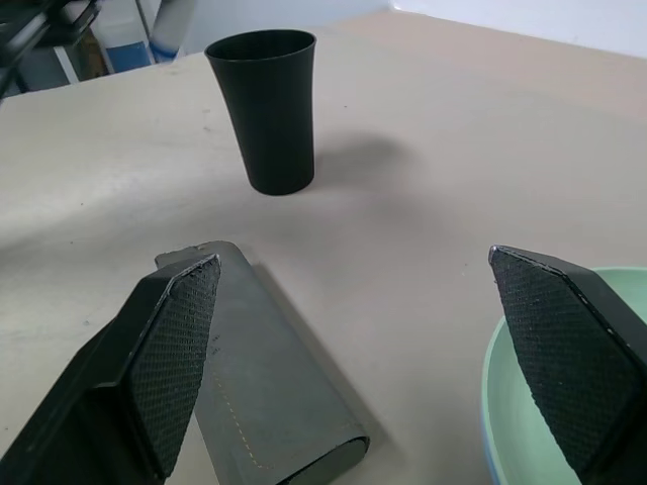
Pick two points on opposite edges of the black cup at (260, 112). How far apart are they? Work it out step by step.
Real span ≈ 13.1 cm
Opposite edges: (260, 30), (260, 192)
Apparent span = 192 − 30 = 162 px
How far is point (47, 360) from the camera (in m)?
0.23
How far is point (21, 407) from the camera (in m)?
0.21
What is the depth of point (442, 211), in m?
0.30
